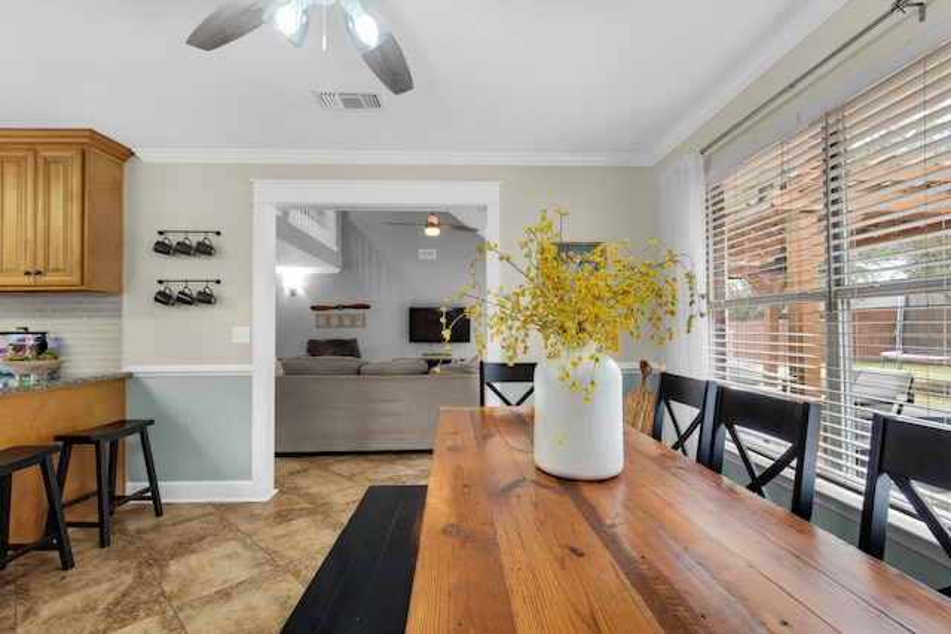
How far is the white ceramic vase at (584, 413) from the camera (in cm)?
107.1
